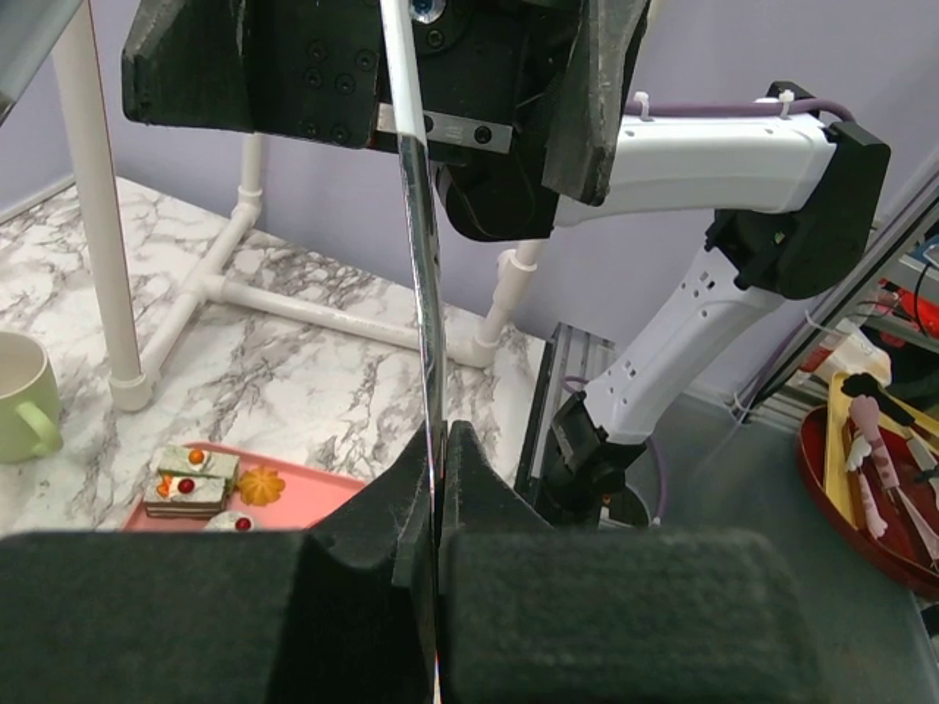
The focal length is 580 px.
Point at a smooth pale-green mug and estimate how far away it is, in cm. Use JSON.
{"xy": [31, 407], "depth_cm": 46.4}
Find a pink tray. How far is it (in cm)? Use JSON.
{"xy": [314, 492], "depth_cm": 57.8}
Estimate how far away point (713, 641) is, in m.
0.030
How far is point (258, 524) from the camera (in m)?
0.515
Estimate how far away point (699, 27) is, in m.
0.619
